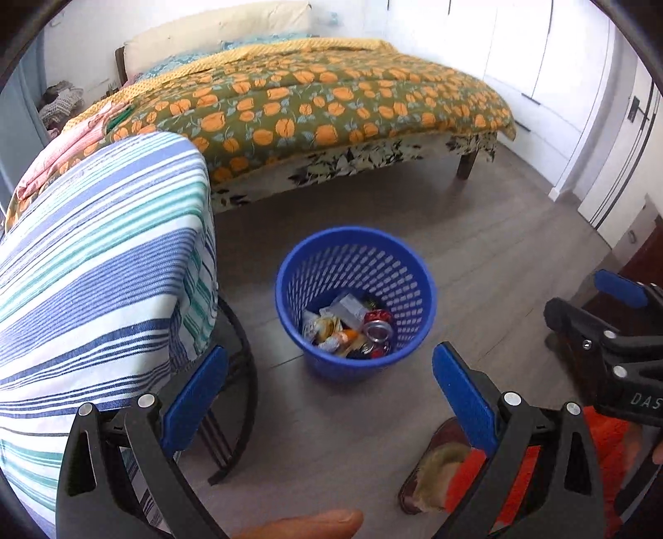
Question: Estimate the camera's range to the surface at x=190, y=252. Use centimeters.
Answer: ~16.9 cm

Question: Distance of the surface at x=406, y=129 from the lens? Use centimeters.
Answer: ~54.1 cm

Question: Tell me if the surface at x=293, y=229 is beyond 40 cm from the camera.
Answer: Yep

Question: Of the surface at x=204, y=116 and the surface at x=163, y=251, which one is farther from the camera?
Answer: The surface at x=204, y=116

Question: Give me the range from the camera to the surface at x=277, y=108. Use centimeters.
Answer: ~43.9 cm

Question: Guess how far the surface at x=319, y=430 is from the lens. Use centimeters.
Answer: ~49.0 cm

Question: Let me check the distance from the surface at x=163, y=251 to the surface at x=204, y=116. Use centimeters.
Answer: ~41.9 cm

